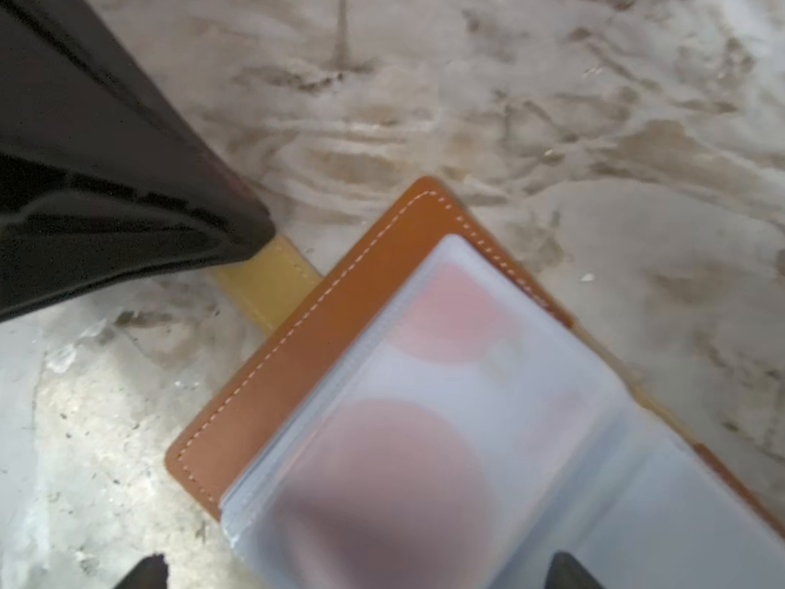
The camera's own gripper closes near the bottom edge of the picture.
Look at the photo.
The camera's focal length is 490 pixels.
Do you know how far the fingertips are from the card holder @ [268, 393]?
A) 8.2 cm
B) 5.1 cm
B

